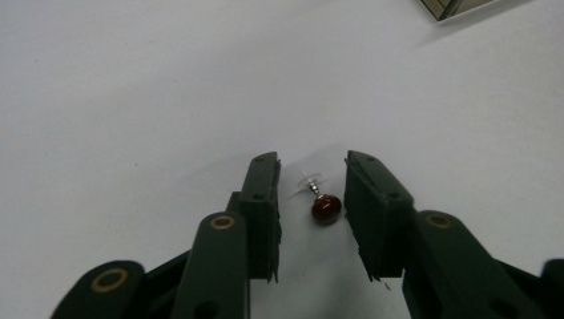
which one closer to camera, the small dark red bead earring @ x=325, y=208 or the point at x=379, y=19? The small dark red bead earring @ x=325, y=208
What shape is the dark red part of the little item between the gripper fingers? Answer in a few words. Round, like a bead
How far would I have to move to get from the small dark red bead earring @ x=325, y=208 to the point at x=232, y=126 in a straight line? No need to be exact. 53 mm
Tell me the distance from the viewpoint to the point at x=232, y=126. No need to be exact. 125 mm
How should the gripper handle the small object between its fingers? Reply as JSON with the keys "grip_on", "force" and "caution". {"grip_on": "the round bead", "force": "light", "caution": "avoid bending the thin metal post or knocking off the clear backing"}
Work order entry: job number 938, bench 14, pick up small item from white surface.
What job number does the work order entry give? The job number is 938.
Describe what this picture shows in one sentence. Two dark gripper fingers are held open on either side of a small dark red bead earring with a clear backing, on a plain white surface, with the corner of another object at the top right.
